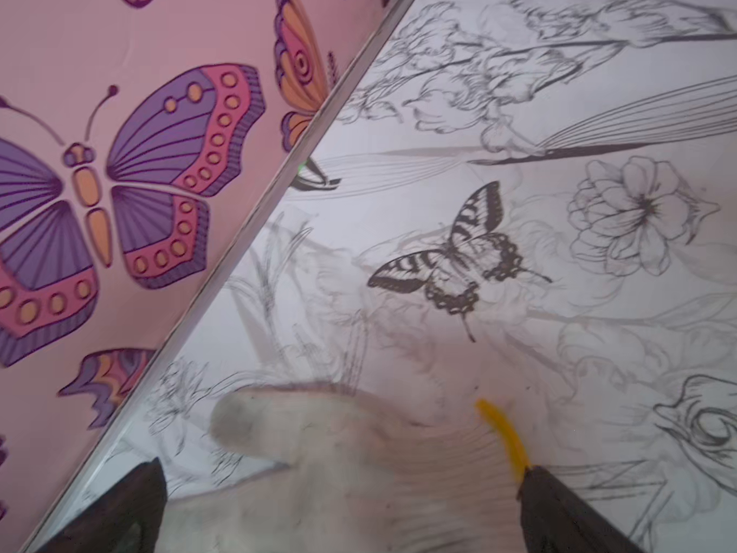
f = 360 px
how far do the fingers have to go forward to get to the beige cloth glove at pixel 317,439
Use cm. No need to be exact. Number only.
6
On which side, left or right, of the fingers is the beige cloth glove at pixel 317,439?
left
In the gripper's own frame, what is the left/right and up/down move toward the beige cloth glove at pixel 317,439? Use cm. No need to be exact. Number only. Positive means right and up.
(-1, -6)
